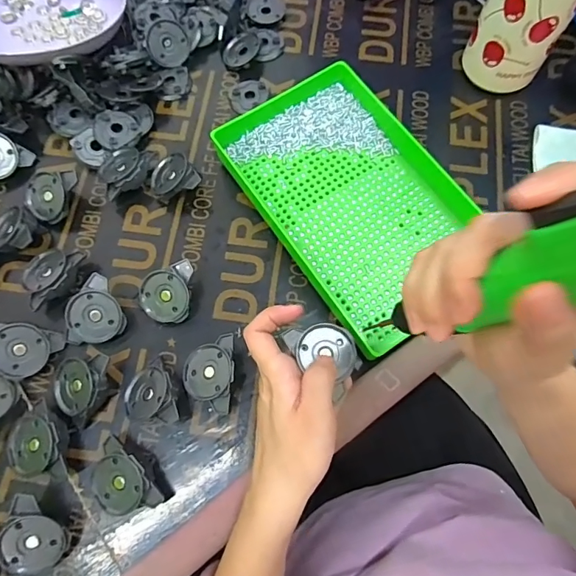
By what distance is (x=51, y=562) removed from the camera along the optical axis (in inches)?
12.46

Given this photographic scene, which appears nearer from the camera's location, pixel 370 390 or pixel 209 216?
pixel 370 390

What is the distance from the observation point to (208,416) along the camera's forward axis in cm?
36.1

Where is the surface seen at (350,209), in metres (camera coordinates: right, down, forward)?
(0.057, -0.071, 0.405)

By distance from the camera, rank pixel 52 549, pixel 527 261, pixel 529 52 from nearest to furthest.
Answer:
pixel 527 261, pixel 52 549, pixel 529 52

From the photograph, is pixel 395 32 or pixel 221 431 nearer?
pixel 221 431

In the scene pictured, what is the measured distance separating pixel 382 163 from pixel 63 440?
355 mm

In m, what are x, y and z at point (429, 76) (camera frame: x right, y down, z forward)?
(0.148, -0.220, 0.469)

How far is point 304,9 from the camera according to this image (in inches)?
19.57

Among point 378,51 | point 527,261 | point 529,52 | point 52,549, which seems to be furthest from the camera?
point 378,51

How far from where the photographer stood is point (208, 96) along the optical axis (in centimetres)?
46.2

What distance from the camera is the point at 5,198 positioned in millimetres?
421

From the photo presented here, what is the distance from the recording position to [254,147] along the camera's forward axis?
424 millimetres

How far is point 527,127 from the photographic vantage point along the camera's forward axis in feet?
1.46

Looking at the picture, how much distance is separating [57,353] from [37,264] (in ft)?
0.26

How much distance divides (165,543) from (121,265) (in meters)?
0.23

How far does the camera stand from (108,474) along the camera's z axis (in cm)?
33.0

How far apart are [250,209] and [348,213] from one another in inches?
3.60

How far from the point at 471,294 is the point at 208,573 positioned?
0.27 meters

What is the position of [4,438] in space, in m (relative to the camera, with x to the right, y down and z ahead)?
(-0.221, 0.117, 0.351)

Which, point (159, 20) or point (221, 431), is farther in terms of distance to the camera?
point (159, 20)

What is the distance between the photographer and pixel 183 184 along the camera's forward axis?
0.40 meters

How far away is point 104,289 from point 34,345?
69 mm
